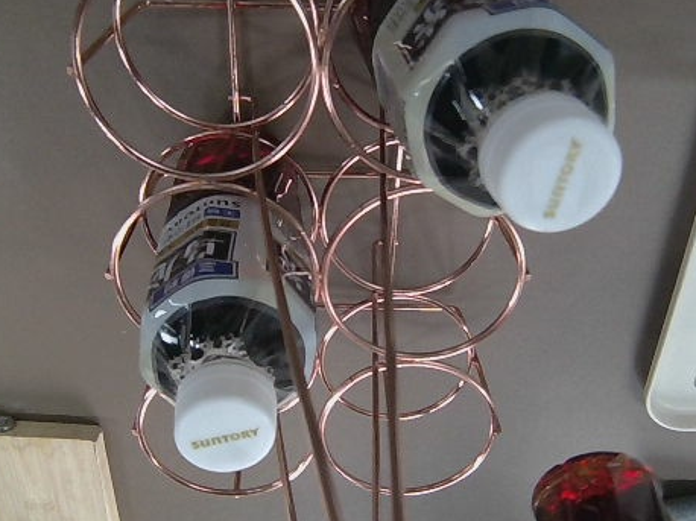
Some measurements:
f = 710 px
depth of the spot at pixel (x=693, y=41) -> 362 mm
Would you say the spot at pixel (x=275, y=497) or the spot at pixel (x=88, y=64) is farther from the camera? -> the spot at pixel (x=275, y=497)
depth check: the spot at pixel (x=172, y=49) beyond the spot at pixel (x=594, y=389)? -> no
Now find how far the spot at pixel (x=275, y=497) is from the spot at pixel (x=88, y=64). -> 338 mm
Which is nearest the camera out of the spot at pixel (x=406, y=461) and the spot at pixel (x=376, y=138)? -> the spot at pixel (x=376, y=138)
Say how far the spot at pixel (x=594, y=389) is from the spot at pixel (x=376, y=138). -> 237 mm
